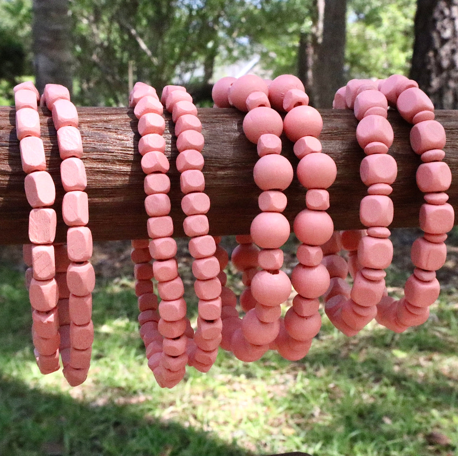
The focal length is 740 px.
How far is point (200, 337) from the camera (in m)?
0.192
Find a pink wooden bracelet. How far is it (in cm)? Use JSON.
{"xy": [75, 242], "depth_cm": 17.7}
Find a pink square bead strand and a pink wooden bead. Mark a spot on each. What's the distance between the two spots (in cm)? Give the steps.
Pink square bead strand: at (161, 249), depth ~ 18.5 cm
Pink wooden bead: at (302, 123), depth ~ 18.6 cm
Offset in the image plane ~ 4.8 cm
Depth offset = 18.6 - 18.5 = 0.1 cm
Total distance = sqrt(offset in the image plane**2 + depth offset**2) = sqrt(4.8**2 + 0.1**2) = 4.8 cm
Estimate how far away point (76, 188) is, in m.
0.175
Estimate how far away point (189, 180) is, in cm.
18.2
